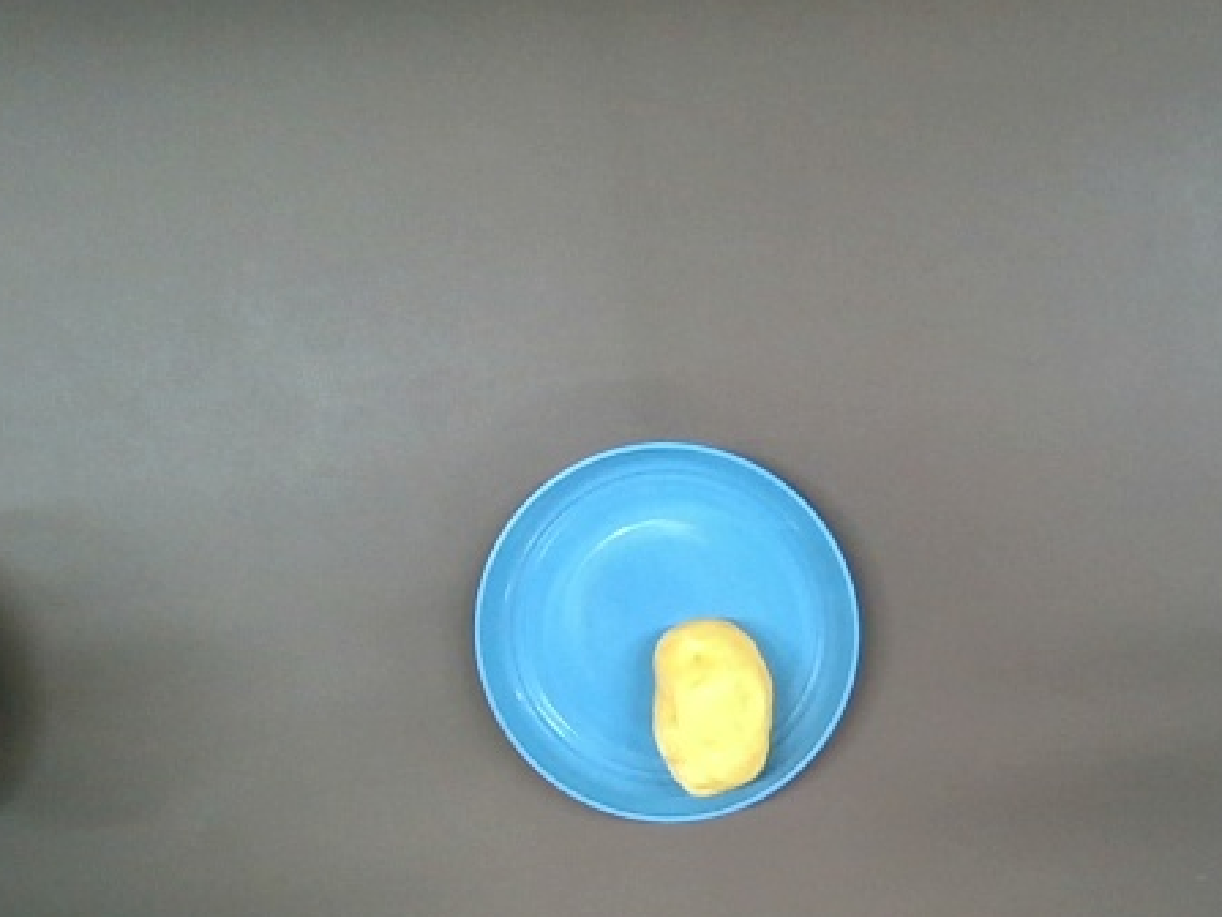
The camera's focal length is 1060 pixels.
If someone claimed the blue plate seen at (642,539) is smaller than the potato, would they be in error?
Yes

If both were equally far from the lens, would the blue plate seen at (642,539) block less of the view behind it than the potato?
No

